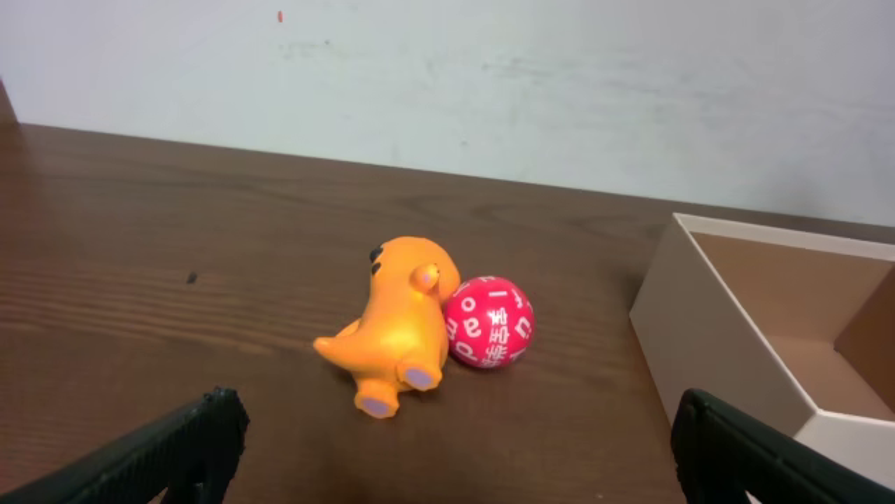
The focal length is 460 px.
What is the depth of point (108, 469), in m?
0.063
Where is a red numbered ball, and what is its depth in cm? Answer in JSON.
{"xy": [490, 314], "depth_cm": 29.1}
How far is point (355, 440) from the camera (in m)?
0.267
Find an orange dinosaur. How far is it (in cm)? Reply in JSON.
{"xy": [389, 347], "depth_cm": 25.3}
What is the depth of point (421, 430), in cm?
27.8
